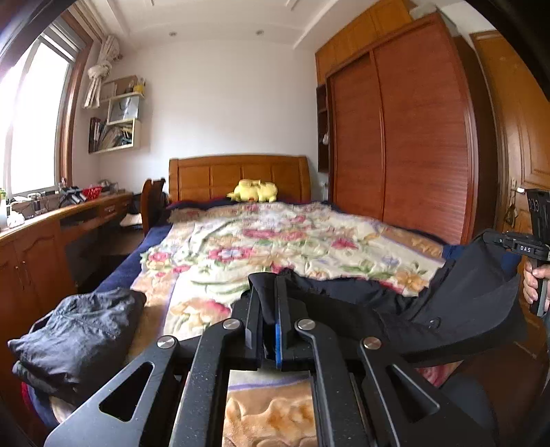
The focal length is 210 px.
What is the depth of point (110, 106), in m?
1.330
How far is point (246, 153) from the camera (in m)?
2.022
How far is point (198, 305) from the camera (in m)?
0.498
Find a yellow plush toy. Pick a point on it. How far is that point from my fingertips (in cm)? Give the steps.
Where the fingertips would meet: pixel (269, 286), depth: about 13.1 cm
Yellow plush toy: pixel (249, 189), depth: about 181.0 cm
Forward = object depth - fingertip depth = 181.0 - 13.1 = 167.9 cm
Right of the fingertips: about -17.6 cm
Down from the fingertips: about -38.9 cm
Total distance = sqrt(forward^2 + right^2 + down^2) = sqrt(167.9^2 + (-17.6)^2 + (-38.9)^2) = 173.2 cm
